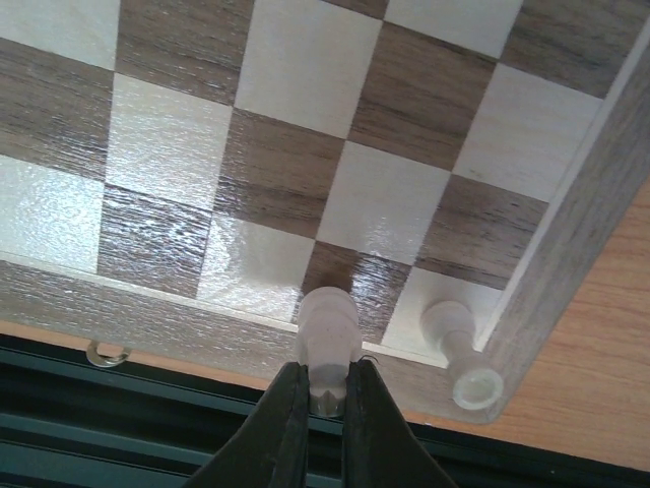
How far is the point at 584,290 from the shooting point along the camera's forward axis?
6.04 inches

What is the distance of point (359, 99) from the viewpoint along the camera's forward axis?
0.103 m

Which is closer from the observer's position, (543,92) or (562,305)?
(543,92)

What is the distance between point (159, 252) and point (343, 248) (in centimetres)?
5.5

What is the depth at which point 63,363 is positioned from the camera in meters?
0.188

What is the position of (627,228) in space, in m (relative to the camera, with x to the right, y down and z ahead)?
(0.110, -0.006, 0.144)

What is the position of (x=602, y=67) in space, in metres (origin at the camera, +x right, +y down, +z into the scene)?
(0.070, -0.045, 0.100)

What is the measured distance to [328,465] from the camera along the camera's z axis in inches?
7.63

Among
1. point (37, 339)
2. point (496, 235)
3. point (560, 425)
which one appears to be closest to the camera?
point (496, 235)

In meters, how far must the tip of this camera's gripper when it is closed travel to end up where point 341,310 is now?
0.021

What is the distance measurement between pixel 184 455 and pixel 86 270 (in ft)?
0.364

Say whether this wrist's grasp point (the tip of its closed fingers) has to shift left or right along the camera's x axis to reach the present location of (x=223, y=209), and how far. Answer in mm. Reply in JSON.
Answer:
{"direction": "left", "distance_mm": 30}

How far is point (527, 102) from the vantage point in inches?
4.06

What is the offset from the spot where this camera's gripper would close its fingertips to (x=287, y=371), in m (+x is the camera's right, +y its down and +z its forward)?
(-0.009, -0.008, -0.015)

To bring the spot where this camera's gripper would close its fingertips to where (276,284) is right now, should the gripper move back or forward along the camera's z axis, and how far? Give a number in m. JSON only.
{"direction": "forward", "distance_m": 0.028}

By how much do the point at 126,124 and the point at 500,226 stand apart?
10.8 cm

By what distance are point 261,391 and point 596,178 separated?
0.163 metres

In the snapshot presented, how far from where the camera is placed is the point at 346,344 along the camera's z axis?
9.4 cm

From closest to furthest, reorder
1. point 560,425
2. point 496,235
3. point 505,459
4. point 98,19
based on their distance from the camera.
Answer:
point 98,19, point 496,235, point 560,425, point 505,459

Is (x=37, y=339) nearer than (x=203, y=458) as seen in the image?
Yes

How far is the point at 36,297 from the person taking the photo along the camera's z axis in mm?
124

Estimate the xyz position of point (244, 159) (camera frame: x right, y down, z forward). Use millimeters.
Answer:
(-22, -23, 108)

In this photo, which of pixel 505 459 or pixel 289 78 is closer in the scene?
pixel 289 78

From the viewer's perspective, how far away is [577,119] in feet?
0.344

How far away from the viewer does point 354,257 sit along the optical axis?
12.0cm

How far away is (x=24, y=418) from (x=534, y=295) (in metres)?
0.216

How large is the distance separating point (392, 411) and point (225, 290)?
0.073 meters
